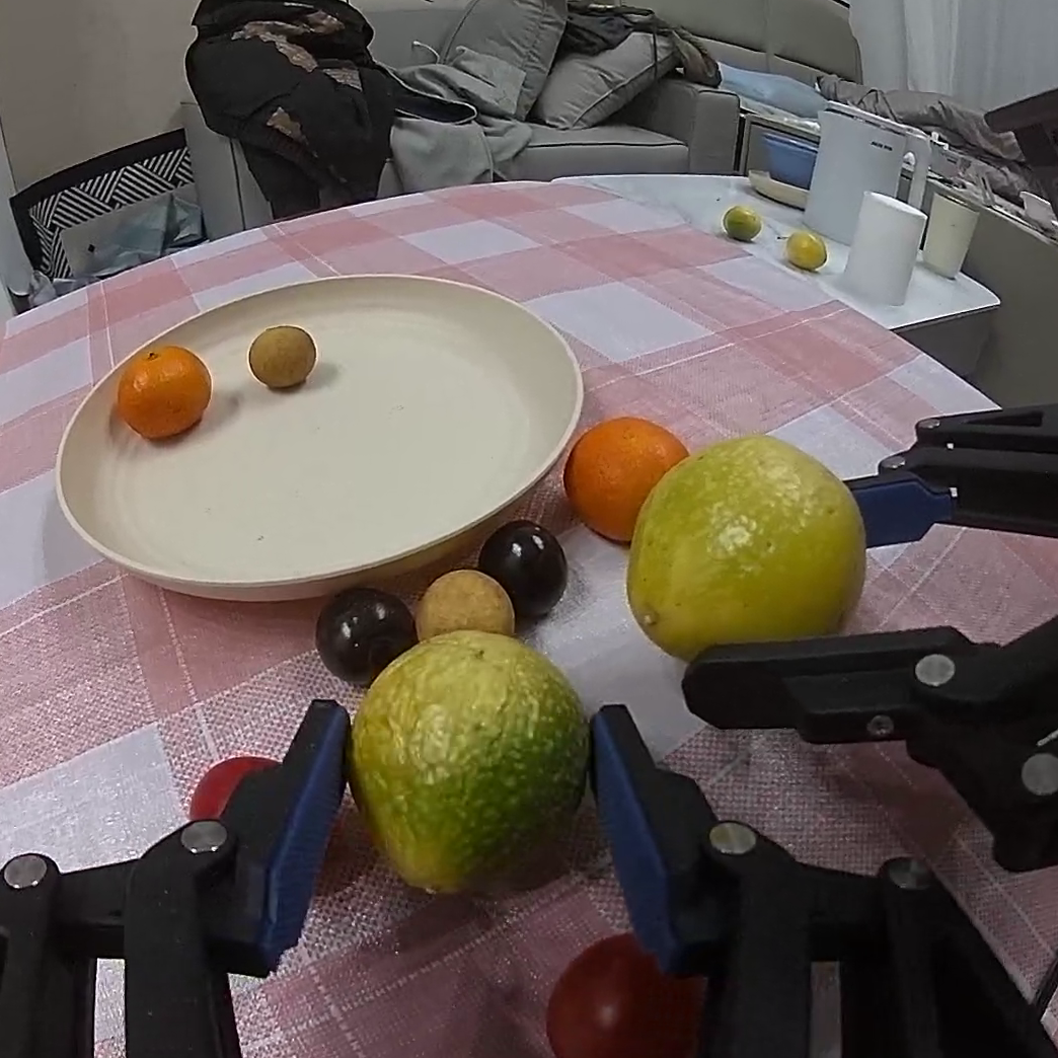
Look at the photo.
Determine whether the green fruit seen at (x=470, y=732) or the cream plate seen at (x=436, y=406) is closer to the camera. the green fruit
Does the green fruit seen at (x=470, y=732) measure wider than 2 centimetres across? yep
